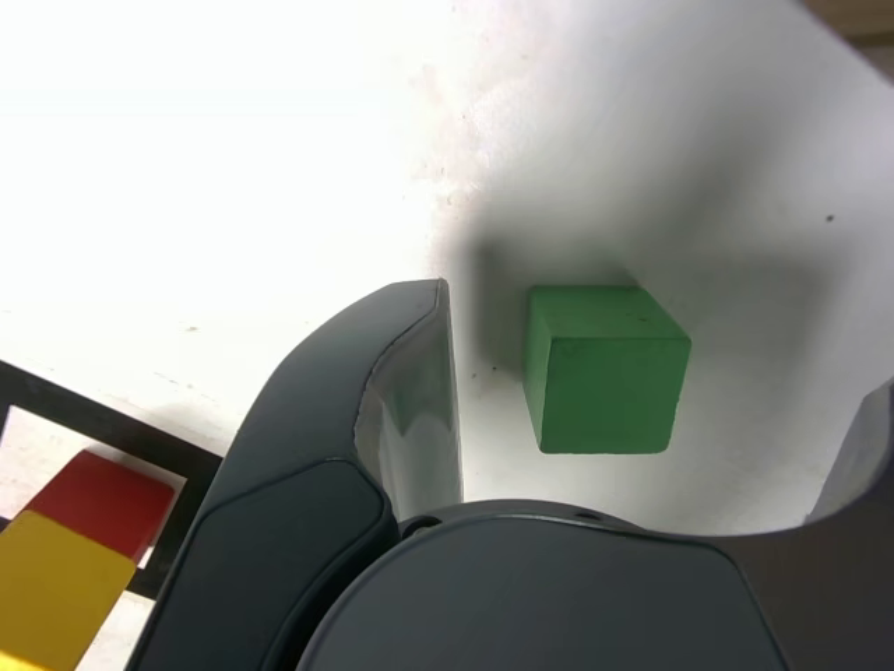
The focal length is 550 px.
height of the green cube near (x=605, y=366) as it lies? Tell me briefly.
In this pose, the height of the green cube near (x=605, y=366) is 0.040 m.

